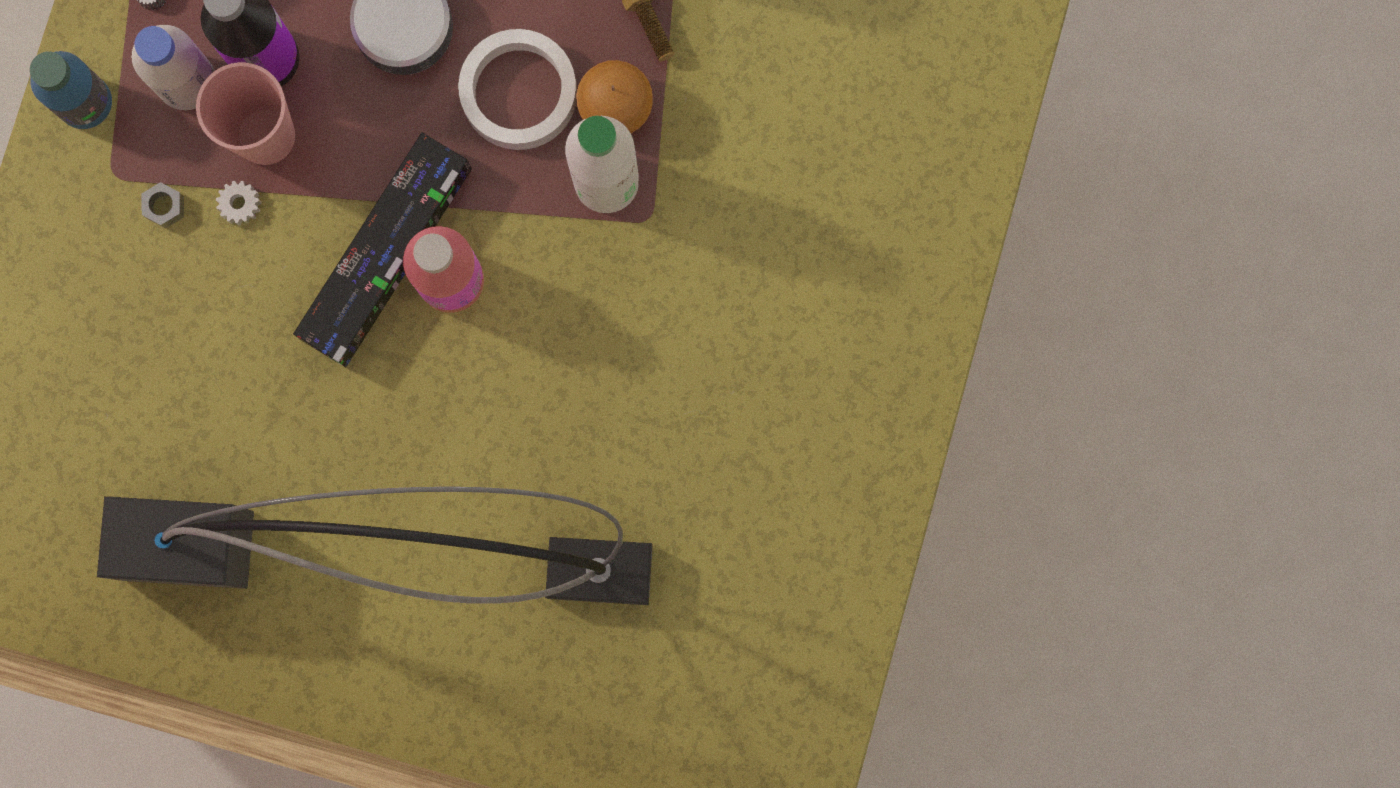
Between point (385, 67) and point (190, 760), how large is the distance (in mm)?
1041

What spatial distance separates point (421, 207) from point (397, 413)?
0.18 m

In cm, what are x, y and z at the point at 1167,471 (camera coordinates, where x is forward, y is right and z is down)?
(264.0, 55.2, 9.2)

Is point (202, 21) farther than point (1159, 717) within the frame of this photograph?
No

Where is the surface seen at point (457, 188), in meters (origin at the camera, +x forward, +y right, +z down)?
(1.912, -0.207, -0.176)

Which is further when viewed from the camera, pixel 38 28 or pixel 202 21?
pixel 38 28

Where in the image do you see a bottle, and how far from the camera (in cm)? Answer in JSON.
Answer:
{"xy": [70, 89], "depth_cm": 184.4}

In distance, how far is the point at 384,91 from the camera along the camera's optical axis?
1.93m

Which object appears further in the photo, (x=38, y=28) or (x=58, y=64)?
(x=38, y=28)

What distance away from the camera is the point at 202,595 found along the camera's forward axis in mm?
1881

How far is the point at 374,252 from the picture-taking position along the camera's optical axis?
187.5 cm

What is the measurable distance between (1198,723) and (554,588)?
1.09 metres

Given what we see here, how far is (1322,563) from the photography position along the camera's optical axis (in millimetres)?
2627

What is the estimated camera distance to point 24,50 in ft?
8.87

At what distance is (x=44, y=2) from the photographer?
271.1cm

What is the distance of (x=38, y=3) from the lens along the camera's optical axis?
8.894 ft

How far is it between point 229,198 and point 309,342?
0.495 ft

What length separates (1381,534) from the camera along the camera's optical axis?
8.632 ft
